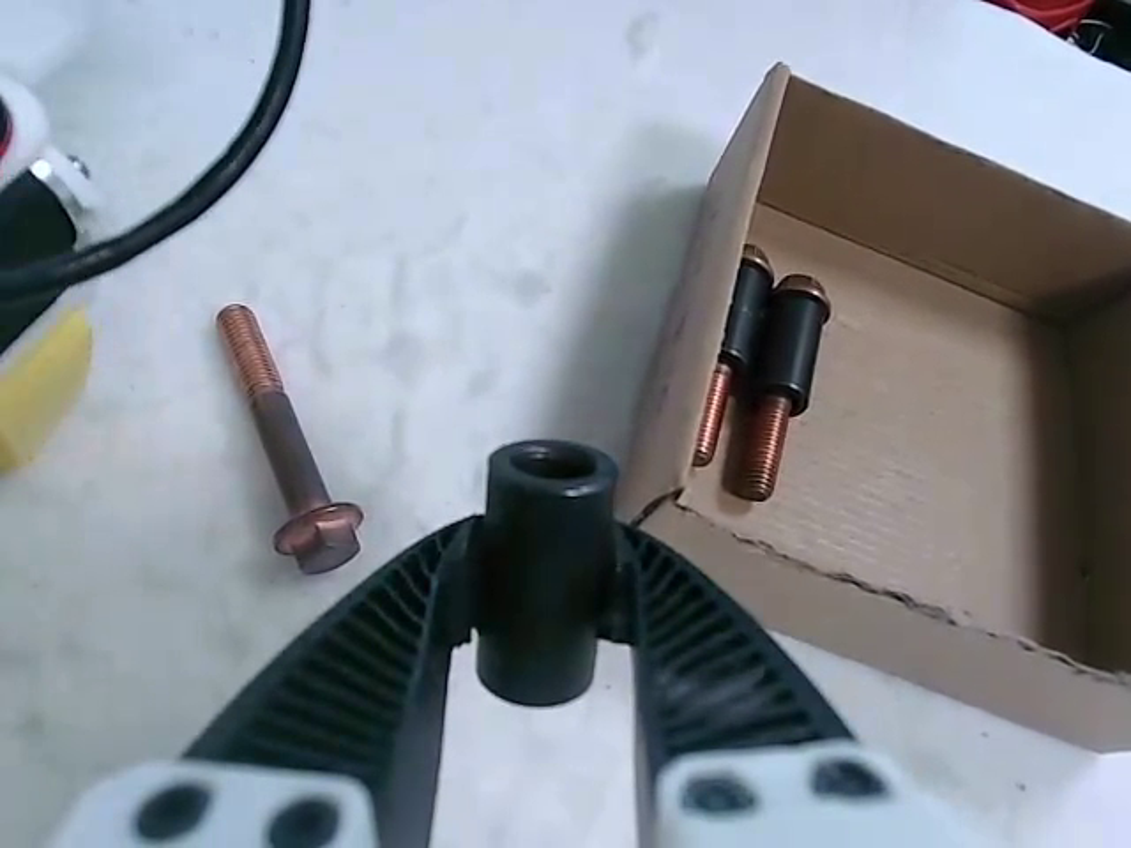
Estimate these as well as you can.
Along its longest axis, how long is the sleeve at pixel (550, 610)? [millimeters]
41mm.
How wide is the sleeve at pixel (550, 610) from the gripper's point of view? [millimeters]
20mm
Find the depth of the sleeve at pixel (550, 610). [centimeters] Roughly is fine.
Roughly 12cm.
